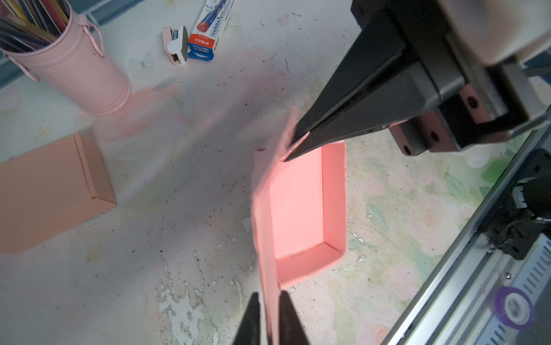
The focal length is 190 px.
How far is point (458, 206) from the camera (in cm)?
33.0
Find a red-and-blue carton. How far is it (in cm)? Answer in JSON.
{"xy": [206, 38], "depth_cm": 36.5}
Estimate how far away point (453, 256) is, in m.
0.31
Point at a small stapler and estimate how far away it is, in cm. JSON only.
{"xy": [176, 45], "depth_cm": 34.5}
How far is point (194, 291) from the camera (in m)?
0.28
